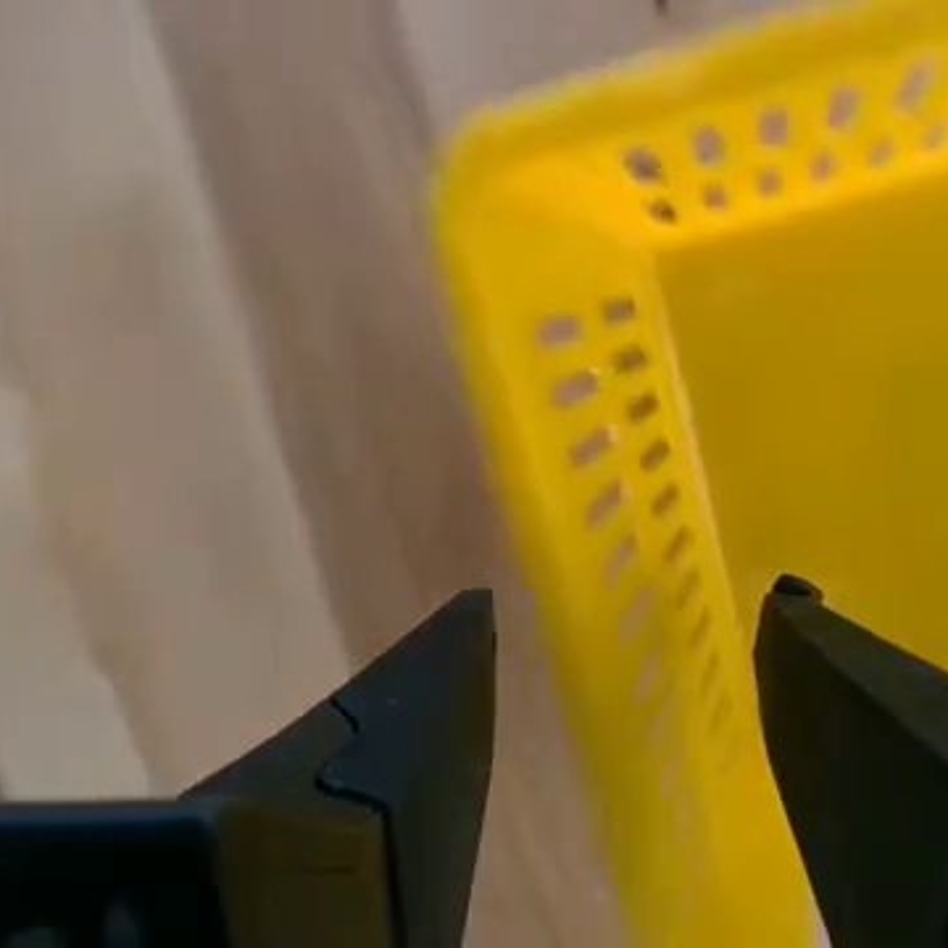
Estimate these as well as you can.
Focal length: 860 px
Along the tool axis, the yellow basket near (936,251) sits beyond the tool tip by 1.4 inches.
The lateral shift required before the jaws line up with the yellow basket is 1.8 inches to the right.
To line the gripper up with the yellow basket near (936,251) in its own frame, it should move 1.8 inches to the right and 1.7 inches up.
